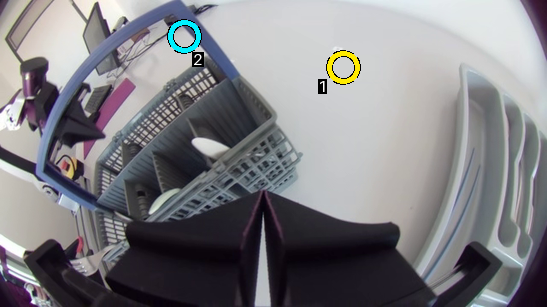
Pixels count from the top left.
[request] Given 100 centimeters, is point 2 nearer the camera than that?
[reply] yes
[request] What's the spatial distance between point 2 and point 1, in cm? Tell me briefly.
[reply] About 64.5 centimeters, straight-line.
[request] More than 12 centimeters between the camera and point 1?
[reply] yes
